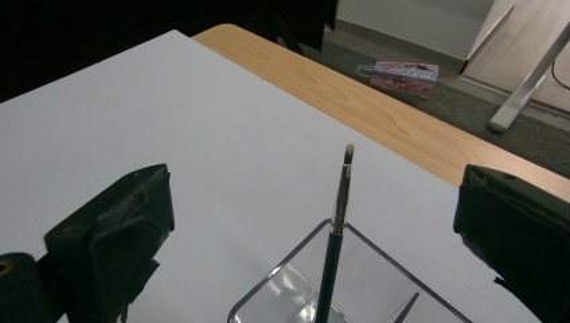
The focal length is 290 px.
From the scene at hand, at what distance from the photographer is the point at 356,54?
1.632m

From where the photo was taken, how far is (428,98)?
1361 millimetres

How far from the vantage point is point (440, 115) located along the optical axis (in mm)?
1291

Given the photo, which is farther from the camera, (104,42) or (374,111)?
(104,42)

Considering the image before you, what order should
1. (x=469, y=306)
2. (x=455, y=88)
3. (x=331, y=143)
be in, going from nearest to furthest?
(x=469, y=306) < (x=331, y=143) < (x=455, y=88)

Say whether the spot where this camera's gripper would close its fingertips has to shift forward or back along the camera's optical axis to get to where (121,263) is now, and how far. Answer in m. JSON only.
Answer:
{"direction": "back", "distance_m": 0.048}

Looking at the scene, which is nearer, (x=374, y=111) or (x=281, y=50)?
(x=374, y=111)

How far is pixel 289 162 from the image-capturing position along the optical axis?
0.914 ft

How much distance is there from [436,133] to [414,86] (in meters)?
1.144

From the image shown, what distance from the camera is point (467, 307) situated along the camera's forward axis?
0.645 ft

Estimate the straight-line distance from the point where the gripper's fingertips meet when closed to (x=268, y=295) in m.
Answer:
0.049

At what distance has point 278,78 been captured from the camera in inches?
15.87

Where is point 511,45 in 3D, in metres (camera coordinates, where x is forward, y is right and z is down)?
(1.653, 1.295, -0.661)

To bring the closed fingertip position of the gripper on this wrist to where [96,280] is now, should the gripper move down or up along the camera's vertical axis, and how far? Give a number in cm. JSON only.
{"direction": "down", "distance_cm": 1.7}

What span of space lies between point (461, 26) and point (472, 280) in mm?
1510

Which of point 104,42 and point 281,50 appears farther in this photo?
point 104,42

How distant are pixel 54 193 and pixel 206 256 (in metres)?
0.160

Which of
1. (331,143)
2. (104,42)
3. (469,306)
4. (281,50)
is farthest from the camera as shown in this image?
(104,42)

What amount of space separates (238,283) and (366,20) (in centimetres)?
176.0

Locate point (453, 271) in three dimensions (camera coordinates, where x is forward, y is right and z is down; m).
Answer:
(0.212, 0.124, 0.080)

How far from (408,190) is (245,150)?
0.511 feet

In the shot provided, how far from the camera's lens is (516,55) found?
158.0 cm

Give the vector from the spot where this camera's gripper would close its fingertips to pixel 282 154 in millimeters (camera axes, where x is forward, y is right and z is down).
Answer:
(173, -10, -13)

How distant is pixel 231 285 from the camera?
207 millimetres

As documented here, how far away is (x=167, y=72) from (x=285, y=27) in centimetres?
111.9

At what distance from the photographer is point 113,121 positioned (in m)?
0.322

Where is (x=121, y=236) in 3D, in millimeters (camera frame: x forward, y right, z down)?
(65, -36, 17)
